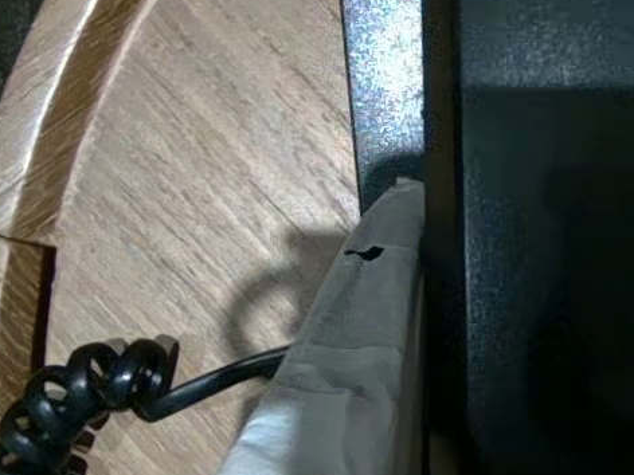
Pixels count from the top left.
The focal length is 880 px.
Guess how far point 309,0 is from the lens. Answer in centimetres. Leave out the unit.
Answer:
20.7
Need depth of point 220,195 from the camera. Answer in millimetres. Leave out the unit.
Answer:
209
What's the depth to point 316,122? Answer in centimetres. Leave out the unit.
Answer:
20.6
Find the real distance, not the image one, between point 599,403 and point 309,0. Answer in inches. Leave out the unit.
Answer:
5.6
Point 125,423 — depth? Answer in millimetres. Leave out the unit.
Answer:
208
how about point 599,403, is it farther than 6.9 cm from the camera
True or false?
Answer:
true
